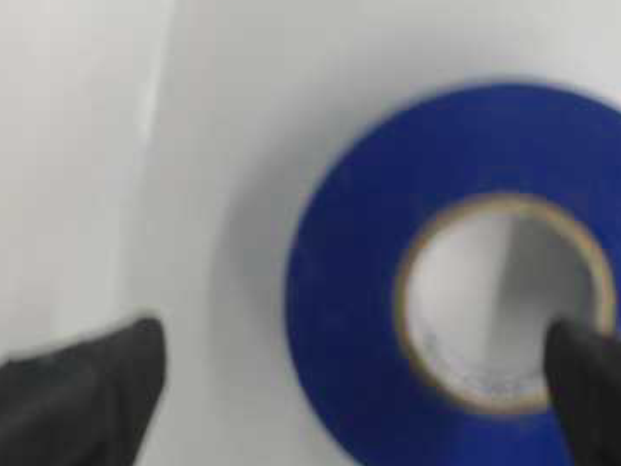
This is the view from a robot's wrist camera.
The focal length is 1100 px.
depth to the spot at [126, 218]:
0.207 meters
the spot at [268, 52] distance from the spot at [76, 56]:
0.035 meters
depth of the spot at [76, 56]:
0.190 meters
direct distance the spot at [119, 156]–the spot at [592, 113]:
0.085 meters
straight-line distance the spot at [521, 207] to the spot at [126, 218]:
0.074 meters
